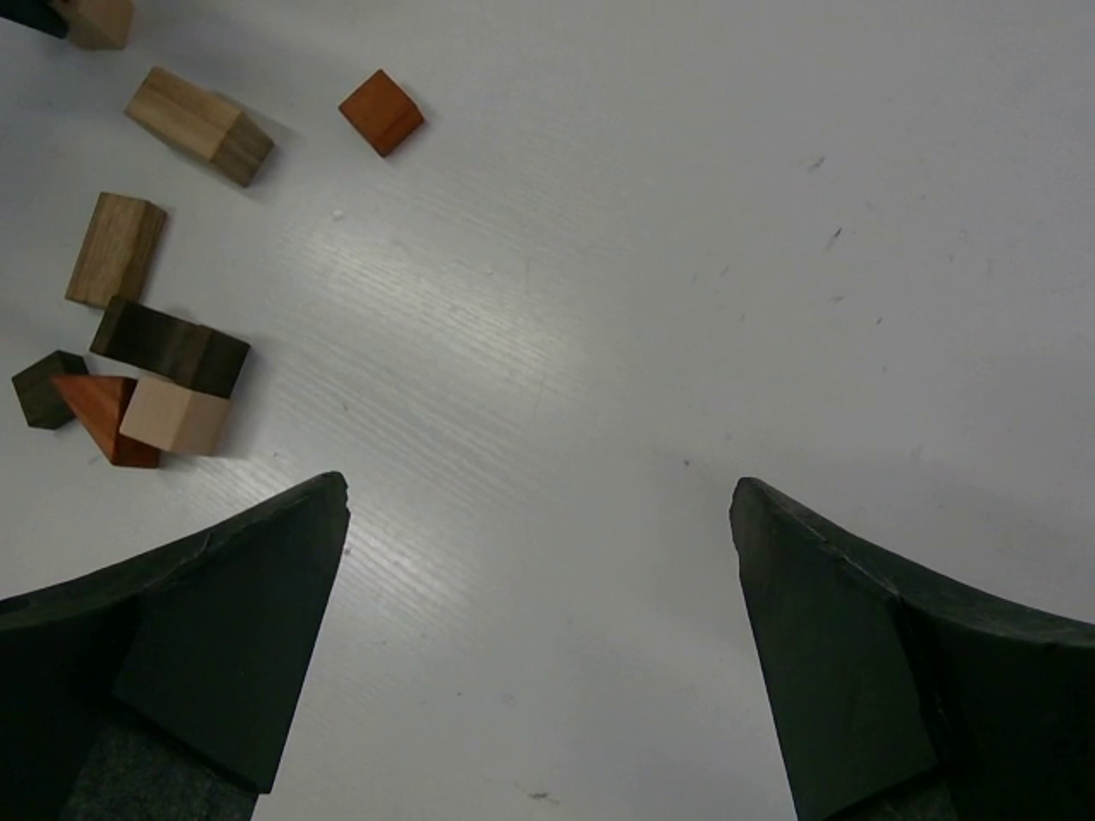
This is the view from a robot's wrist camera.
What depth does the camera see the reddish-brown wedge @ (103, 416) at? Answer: Approximately 311 mm.
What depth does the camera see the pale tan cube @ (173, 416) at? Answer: Approximately 305 mm.
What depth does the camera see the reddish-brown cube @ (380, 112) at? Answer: Approximately 330 mm.
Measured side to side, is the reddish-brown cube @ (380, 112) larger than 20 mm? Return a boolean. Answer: True
